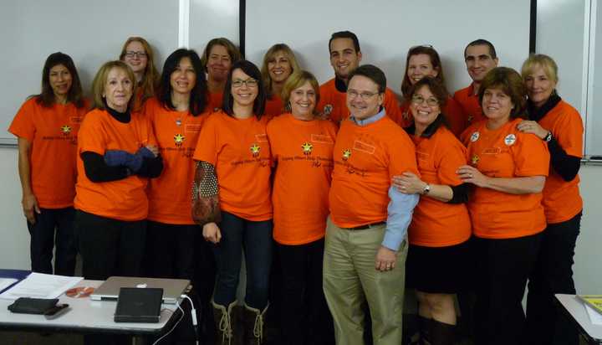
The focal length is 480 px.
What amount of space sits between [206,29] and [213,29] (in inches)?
2.1

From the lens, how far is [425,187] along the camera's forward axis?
212 cm

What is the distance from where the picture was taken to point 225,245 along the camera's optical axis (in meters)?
2.47

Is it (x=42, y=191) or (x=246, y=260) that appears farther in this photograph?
(x=42, y=191)

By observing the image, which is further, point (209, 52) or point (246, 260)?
point (209, 52)

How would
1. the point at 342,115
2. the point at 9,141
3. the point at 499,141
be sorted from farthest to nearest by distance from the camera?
the point at 9,141 > the point at 342,115 > the point at 499,141

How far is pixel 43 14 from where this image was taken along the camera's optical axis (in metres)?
3.46

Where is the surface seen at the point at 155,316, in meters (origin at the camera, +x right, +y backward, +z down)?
(-0.48, -1.58, 0.47)

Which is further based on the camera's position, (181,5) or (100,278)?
(181,5)

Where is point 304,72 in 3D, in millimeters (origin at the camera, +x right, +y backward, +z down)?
(19, -2434, -503)

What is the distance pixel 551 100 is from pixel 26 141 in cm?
308

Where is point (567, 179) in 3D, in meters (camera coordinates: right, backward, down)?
(1.30, -2.37, 0.03)

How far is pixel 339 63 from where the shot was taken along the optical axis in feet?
9.55

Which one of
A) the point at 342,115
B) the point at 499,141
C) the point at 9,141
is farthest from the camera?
the point at 9,141

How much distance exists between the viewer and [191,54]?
102 inches

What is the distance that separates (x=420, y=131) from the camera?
7.58 feet

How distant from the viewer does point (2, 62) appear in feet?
11.4

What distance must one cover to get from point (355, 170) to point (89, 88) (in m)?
2.21

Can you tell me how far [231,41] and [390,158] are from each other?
1689 millimetres

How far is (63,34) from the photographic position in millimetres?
3449

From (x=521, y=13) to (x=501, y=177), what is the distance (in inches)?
54.3

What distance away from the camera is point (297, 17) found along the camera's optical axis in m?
3.26

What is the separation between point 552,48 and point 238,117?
6.62 feet
